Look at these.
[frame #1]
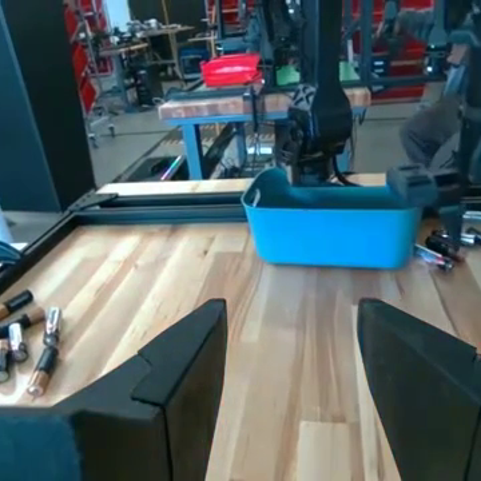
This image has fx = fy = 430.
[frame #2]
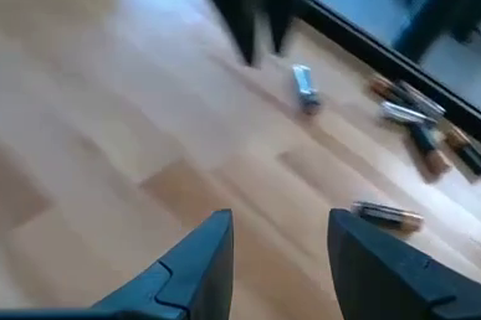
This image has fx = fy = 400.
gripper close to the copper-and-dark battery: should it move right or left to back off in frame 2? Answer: left
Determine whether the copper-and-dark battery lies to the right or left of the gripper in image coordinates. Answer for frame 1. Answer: left
